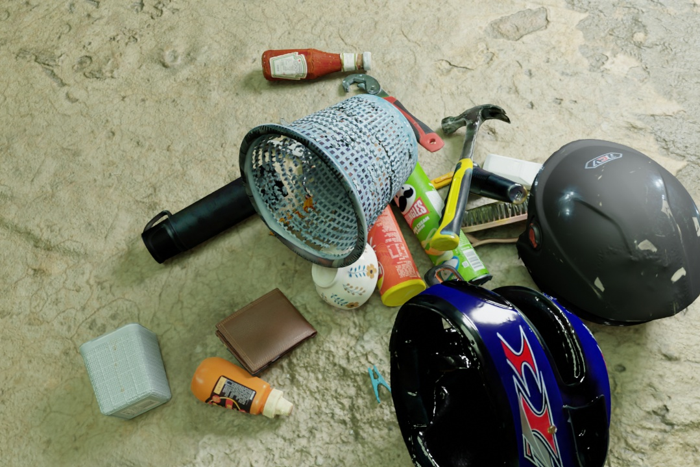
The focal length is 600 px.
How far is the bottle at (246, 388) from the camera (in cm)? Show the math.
Edges: (193, 374), (293, 407)
True span across the line of sight ~ 15.4 cm
Span in the image = sqrt((293 - 193)**2 + (407 - 374)**2) = 105 px
Depth = focal length * true span / span in the image = 600 * 15.4 / 105 = 88.0 cm
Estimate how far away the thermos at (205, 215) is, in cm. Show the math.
Edges: (145, 245), (248, 195)
True span across the line of sight ~ 19.4 cm
Span in the image = sqrt((248 - 145)**2 + (245 - 195)**2) = 114 px
Depth = focal length * true span / span in the image = 600 * 19.4 / 114 = 102.1 cm
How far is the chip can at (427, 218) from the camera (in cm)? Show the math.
Edges: (410, 174), (481, 284)
True span across the line of sight ~ 20.9 cm
Span in the image = sqrt((481 - 410)**2 + (284 - 174)**2) = 131 px
Depth = focal length * true span / span in the image = 600 * 20.9 / 131 = 95.7 cm
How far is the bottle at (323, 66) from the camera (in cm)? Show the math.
Edges: (262, 65), (370, 62)
True span across the line of sight ~ 20.7 cm
Span in the image = sqrt((370 - 262)**2 + (65 - 62)**2) = 108 px
Depth = focal length * true span / span in the image = 600 * 20.7 / 108 = 115.0 cm
